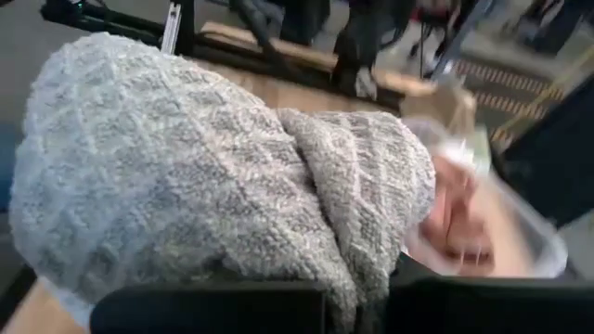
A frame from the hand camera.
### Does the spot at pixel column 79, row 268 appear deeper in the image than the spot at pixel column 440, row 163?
no

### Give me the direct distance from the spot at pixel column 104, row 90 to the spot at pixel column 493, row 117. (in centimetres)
around 317.0 cm

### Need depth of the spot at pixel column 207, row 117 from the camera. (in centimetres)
around 7.7 cm

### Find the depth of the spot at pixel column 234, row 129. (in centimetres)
around 7.7 cm

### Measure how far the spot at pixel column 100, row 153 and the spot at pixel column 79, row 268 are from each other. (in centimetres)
around 3.3 cm

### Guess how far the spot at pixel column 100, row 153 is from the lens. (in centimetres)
around 7.6 cm

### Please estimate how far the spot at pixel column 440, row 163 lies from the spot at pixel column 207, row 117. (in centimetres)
around 38.4 cm

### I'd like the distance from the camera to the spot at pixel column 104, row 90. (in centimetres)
around 8.1 cm

